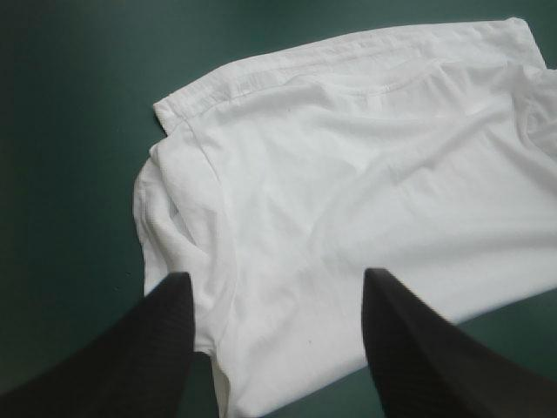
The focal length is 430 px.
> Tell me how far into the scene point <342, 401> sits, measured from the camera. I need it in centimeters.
34.2 centimeters.
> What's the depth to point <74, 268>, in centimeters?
34.4 centimeters.
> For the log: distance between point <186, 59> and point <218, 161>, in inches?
4.6 inches.
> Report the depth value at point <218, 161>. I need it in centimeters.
37.9 centimeters.
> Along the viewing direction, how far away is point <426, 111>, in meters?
0.447 meters.
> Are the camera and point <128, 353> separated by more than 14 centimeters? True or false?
False.
